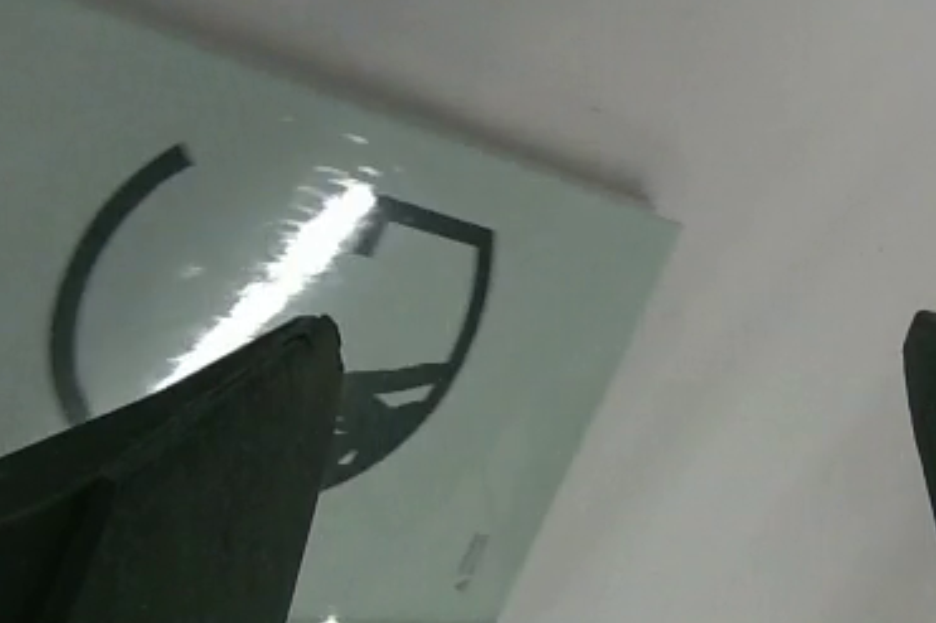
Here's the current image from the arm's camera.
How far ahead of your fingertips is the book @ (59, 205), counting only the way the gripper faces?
It's 6.0 cm.
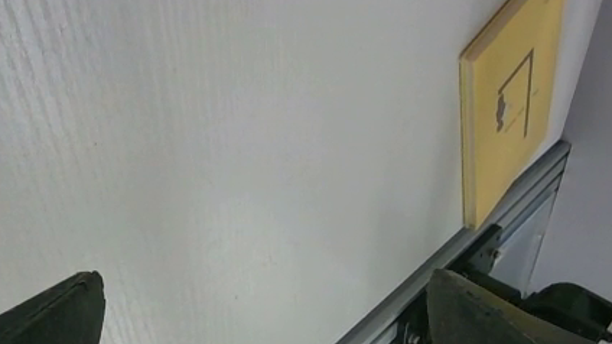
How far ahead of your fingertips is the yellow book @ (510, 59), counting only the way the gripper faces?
It's 31.0 cm.
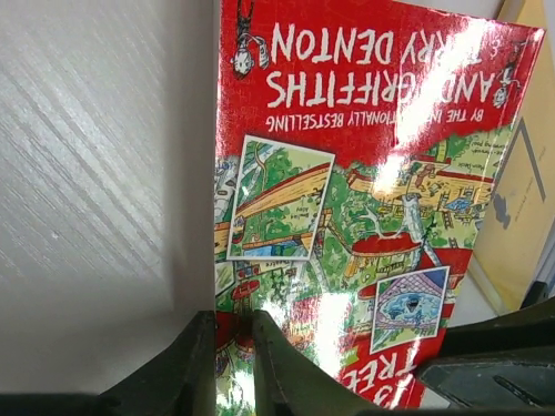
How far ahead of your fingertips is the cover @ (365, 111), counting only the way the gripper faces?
It's 4.4 cm.
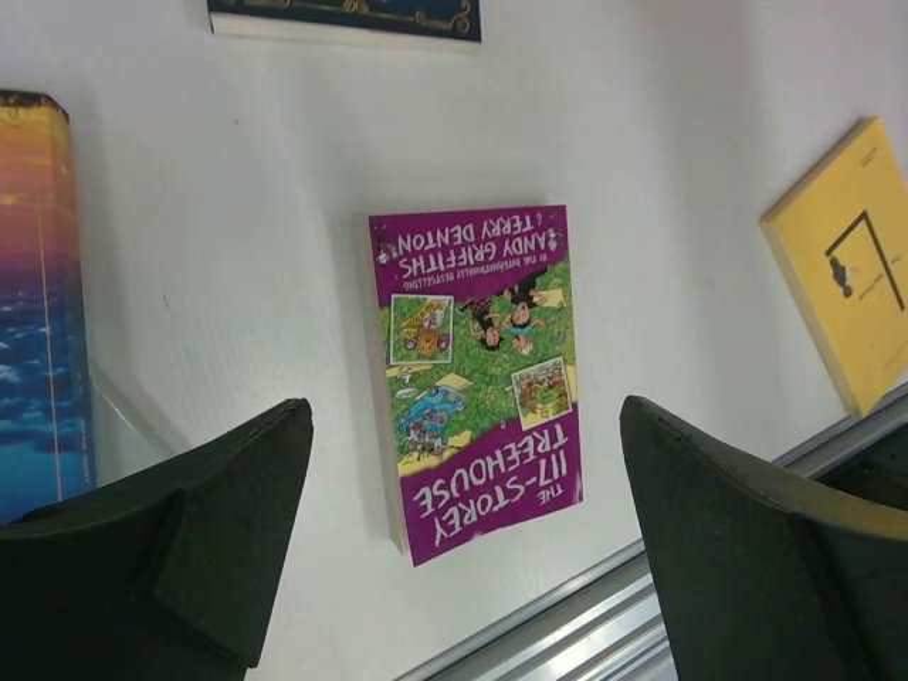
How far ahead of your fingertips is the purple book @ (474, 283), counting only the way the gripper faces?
It's 15.1 cm.
